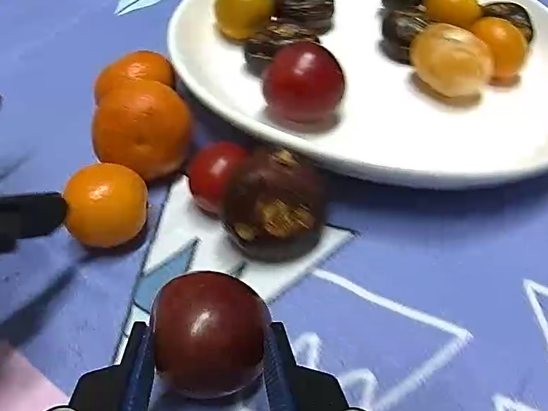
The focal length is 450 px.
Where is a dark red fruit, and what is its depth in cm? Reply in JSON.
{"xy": [208, 323], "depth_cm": 12.4}
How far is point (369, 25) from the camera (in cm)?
26.4
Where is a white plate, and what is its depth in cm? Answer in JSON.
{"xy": [390, 135], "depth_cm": 19.8}
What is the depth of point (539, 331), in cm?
13.1
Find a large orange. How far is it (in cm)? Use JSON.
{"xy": [135, 66], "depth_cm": 21.9}
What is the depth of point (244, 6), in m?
0.24
